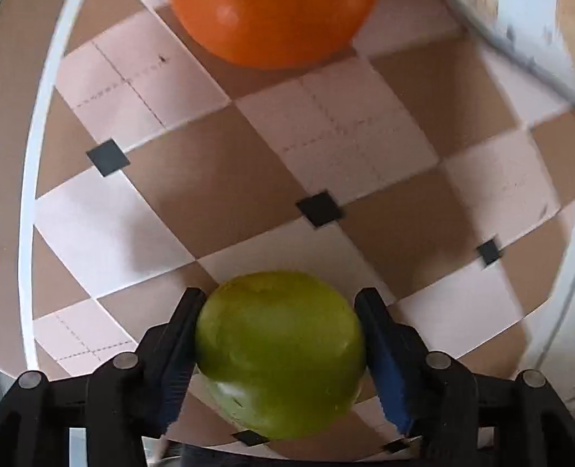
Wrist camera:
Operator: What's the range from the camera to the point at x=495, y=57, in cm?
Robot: 11.3 cm
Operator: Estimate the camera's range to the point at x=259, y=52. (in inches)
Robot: 3.2 in
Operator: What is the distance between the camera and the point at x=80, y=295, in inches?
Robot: 5.0 in
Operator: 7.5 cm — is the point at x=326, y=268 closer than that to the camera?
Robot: no
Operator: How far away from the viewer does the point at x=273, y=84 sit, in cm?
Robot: 11.2 cm
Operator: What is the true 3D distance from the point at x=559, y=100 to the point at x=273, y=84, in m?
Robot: 0.143 m
